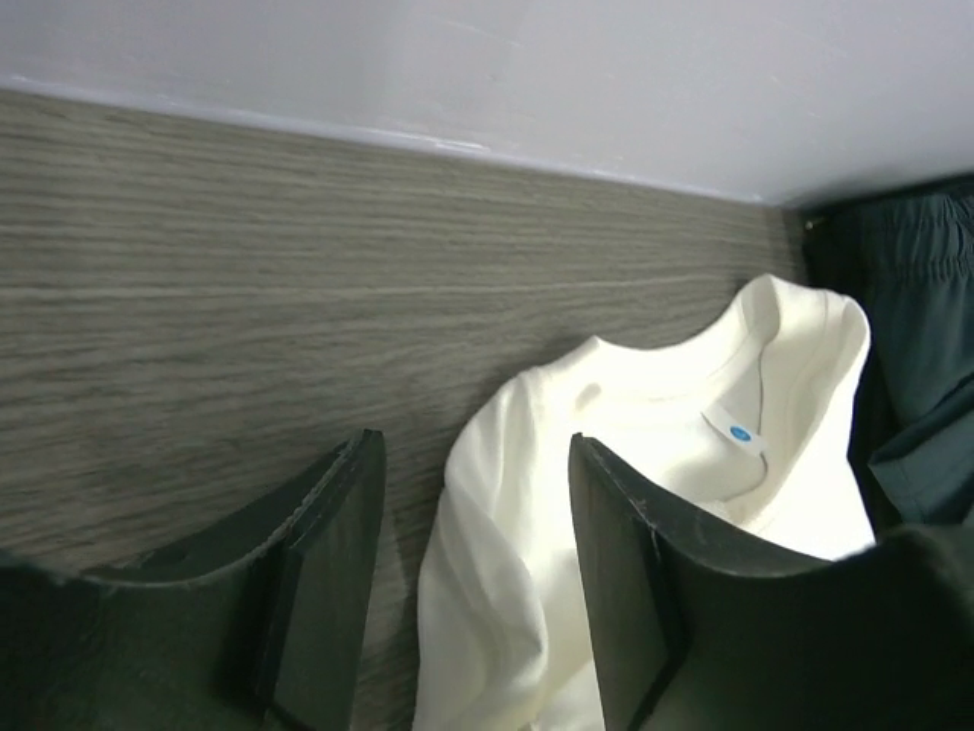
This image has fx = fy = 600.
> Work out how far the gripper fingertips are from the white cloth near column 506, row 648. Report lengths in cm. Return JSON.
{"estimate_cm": 4.8}
